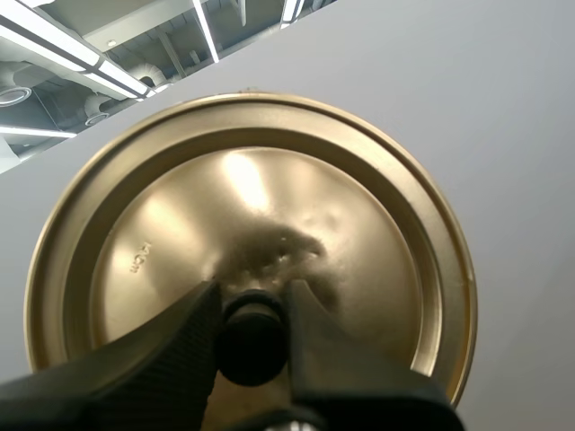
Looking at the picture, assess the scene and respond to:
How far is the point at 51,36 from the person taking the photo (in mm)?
2437

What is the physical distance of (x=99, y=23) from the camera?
296.1 cm

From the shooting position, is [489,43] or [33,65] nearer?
[489,43]

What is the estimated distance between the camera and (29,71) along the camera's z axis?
116.74 inches

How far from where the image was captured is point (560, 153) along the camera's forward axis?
0.45 meters

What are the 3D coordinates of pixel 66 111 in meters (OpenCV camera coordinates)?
(-2.226, -1.009, 3.391)

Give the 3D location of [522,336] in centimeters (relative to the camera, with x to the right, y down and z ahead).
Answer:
(32.9, 17.6, 49.8)

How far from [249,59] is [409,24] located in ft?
0.61

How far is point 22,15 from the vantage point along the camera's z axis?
86.69 inches

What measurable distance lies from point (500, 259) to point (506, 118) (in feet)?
0.60

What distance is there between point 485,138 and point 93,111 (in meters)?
3.83

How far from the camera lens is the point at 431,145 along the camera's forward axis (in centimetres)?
42.2

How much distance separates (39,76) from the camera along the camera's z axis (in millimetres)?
3028

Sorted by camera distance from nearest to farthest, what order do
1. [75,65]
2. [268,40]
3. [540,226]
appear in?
[268,40] < [540,226] < [75,65]

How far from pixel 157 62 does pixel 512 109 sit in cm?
351.7

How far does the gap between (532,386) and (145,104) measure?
2.157ft

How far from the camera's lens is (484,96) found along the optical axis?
42.0 cm

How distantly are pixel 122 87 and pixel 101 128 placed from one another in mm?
3379

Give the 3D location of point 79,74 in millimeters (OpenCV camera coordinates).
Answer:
(-1845, -1211, 2976)

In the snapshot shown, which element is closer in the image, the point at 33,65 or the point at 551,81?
the point at 551,81

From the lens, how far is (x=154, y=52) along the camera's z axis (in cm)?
327.2

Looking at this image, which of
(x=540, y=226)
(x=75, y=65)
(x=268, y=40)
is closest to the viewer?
(x=268, y=40)

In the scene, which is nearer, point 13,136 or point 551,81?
point 551,81
